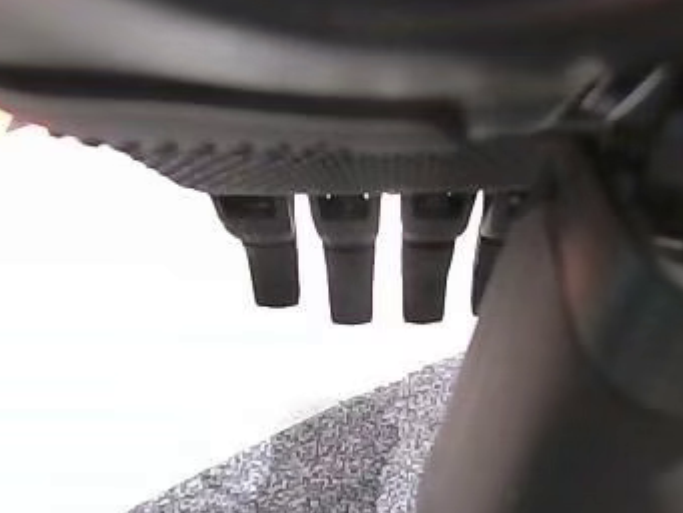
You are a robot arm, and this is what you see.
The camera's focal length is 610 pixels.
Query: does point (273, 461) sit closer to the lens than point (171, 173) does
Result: No.
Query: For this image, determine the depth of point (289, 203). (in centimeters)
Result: 13.5 centimetres.
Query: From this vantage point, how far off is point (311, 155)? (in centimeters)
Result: 7.9 centimetres.
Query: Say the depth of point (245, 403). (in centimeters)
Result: 49.6 centimetres.
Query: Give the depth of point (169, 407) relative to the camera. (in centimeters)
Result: 49.1 centimetres.
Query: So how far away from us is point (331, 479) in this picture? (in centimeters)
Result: 46.4 centimetres.
